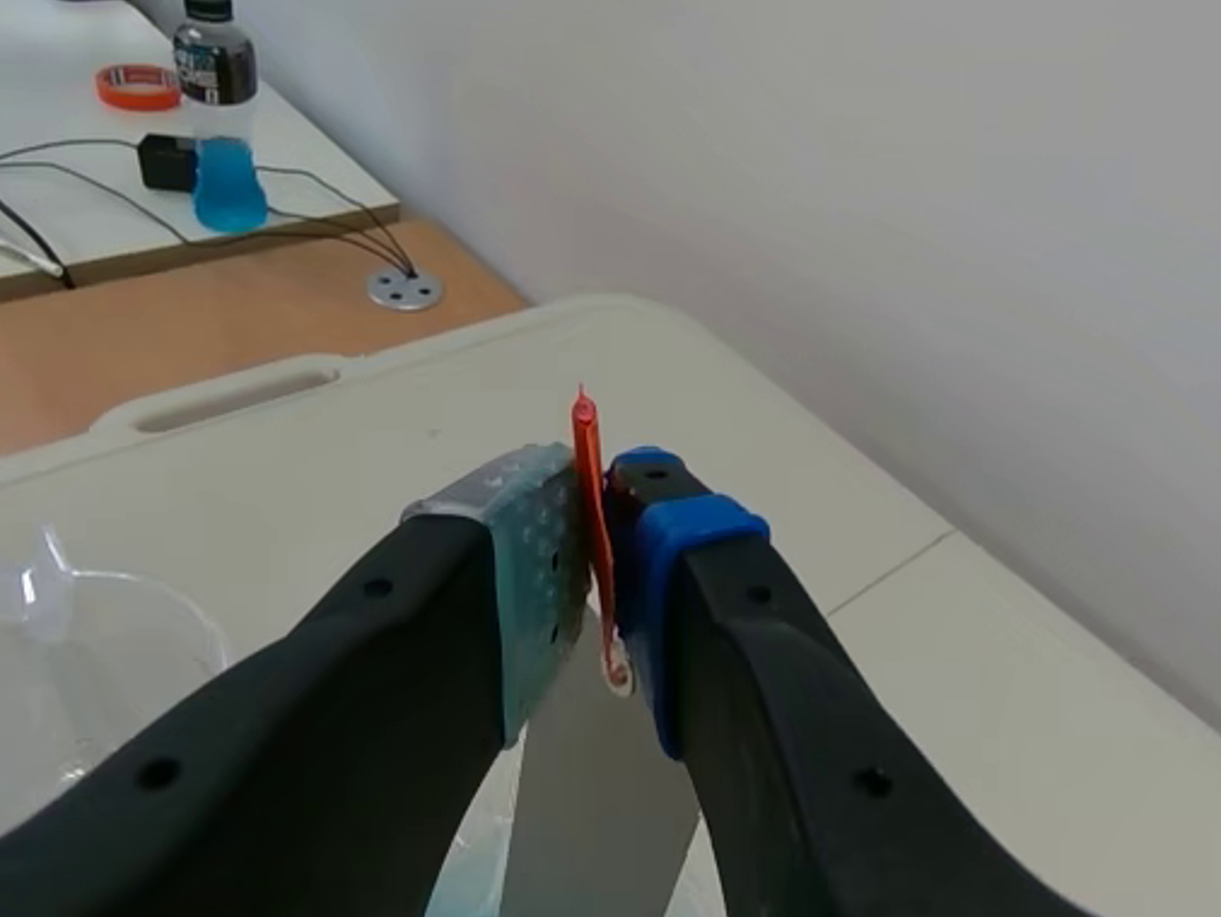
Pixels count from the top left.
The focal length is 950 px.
Input: What depth would a depth sensor at the camera report for the blue liquid at column 230, row 201?
Output: Roughly 94.6 centimetres
Input: How long does the blue liquid at column 230, row 201 measure from end to end?
Output: Roughly 8.9 centimetres
Input: How much jaw opening does the blue liquid at column 230, row 201 require?
Output: Roughly 5.9 centimetres
